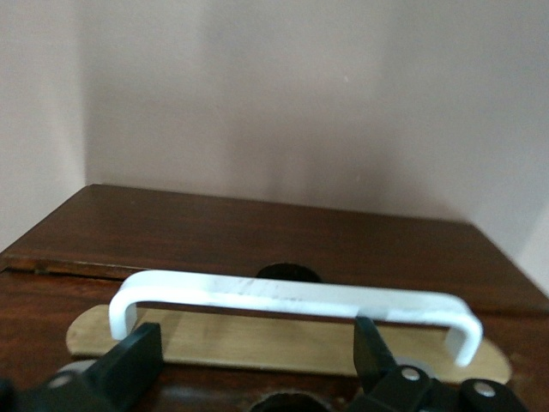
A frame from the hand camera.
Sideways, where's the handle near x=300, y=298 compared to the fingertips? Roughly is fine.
20 mm right.

